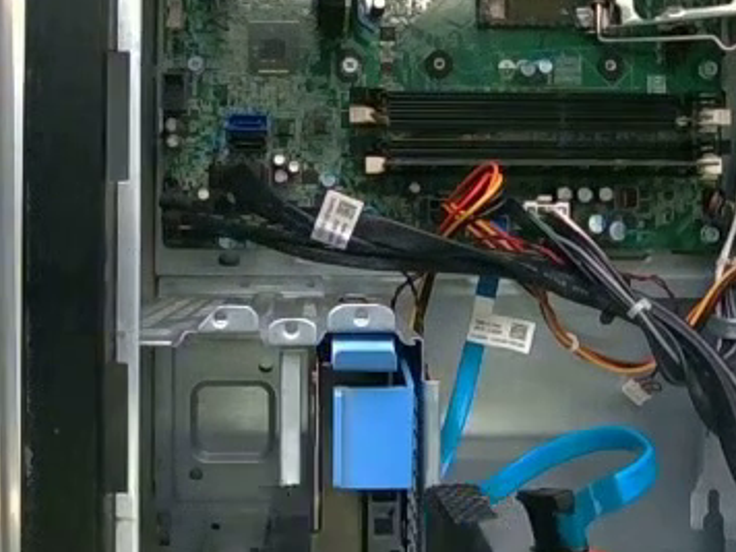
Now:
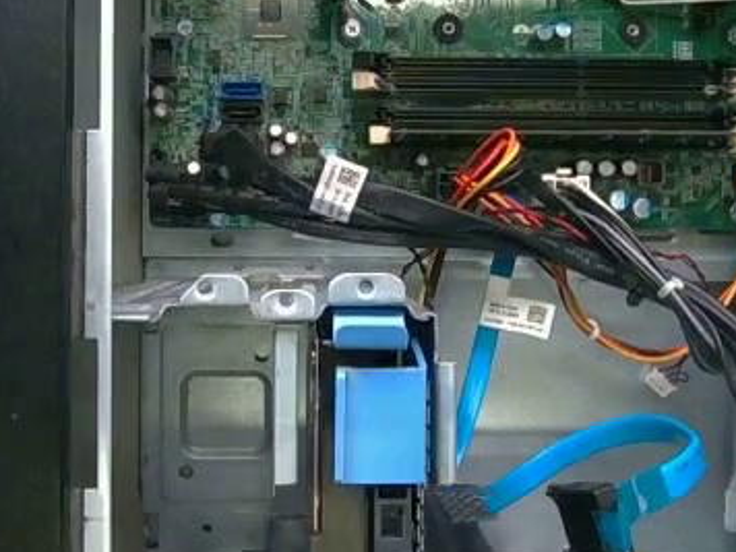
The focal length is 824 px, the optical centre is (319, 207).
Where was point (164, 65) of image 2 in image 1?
[176, 98]
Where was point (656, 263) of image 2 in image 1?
[627, 286]
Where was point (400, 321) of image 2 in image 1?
[390, 346]
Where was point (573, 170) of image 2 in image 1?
[554, 197]
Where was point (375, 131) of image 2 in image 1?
[371, 161]
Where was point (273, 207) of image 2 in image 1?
[278, 235]
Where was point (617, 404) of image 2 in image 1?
[593, 411]
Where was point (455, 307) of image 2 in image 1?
[445, 322]
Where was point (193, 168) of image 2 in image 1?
[203, 194]
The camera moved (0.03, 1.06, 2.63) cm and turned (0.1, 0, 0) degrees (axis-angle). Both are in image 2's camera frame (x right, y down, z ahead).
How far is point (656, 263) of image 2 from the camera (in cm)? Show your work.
In image 1: (627, 286)
Lens distortion: small
Corrected for the turn = (627, 286) rotated by (-0.1, 0, 0) degrees = (627, 287)
Disparity in x = 627 - 656 = -29 px
Pixels from centre = 627 - 319 = 308 px
Depth = (focal length * move right - pixels from centre * move ahead) / disparity = (824 * 0.03 - 308 * 2.63) / (-29) = (24.72 - 810.04) / (-29) = -785.32 / (-29) = 27.1 cm
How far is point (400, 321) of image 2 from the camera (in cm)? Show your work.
In image 1: (390, 346)
Lens distortion: small
Corrected for the turn = (390, 346) rotated by (-0.1, 0, 0) degrees = (390, 347)
Disparity in y = 347 - 321 = 26 px
Pixels from centre = 347 - 207 = 140 px
Depth = (focal length * move down - pixels from centre * move ahead) / disparity = (824 * 1.06 - 140 * 2.63) / 26 = (873.44 - 368.2) / 26 = 505.24 / 26 = 19.4 cm
